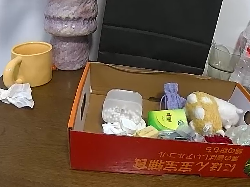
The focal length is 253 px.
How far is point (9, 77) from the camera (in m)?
0.442
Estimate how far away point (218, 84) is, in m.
0.533
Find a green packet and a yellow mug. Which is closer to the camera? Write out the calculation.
Green packet: pixel (166, 119), depth ≈ 42.9 cm
Yellow mug: pixel (29, 68), depth ≈ 48.0 cm
Compare the depths: 42.9 < 48.0
Closer: green packet
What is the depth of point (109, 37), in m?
0.543
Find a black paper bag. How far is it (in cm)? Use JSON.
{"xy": [163, 14], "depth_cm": 51.9}
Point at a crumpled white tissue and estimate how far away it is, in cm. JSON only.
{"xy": [9, 95], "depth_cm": 44.3}
